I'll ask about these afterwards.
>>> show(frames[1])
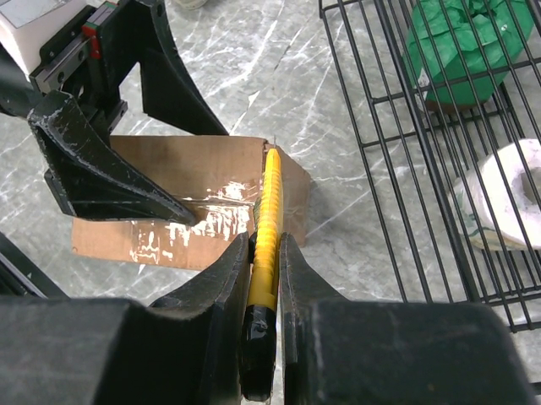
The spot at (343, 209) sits 443 mm from the camera.
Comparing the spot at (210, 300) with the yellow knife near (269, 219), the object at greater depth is the yellow knife near (269, 219).
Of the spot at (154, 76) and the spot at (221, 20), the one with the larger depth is the spot at (221, 20).
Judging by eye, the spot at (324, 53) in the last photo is 476 mm from the camera.
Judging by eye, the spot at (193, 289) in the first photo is 84 mm from the camera.
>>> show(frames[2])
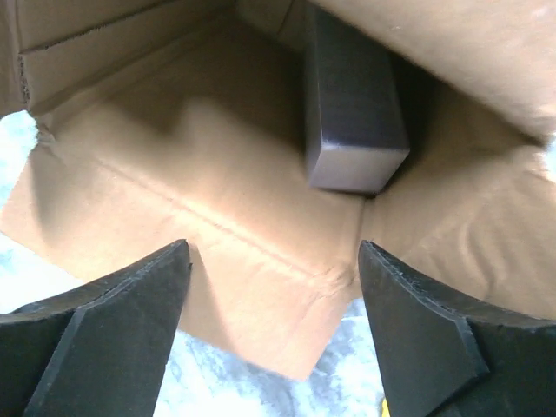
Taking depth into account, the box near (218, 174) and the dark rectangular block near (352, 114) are 73 mm apart.
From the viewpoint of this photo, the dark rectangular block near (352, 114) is 171 mm away.
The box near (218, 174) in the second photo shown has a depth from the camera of 168 mm.
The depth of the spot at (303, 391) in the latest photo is 246 mm.
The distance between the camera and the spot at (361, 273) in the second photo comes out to 143 mm.
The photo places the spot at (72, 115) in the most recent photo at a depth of 152 mm.
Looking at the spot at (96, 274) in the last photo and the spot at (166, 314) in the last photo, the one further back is the spot at (96, 274) in the last photo.
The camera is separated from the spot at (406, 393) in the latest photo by 91 mm.
